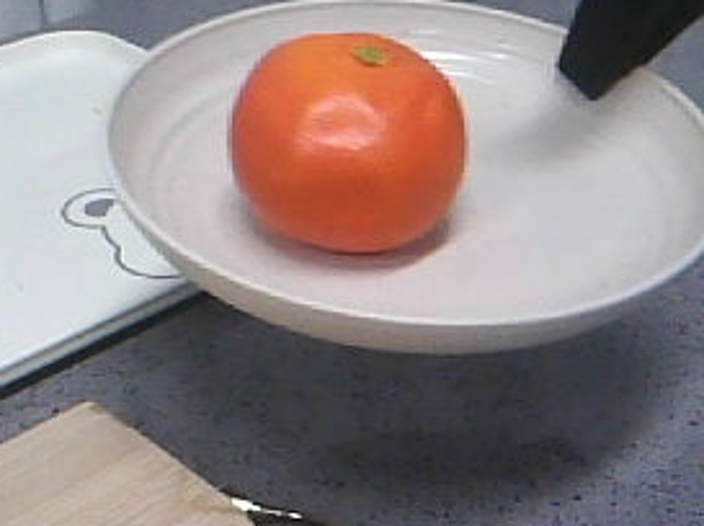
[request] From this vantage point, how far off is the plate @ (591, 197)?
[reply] 426 millimetres
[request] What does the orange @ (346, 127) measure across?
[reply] 70 millimetres
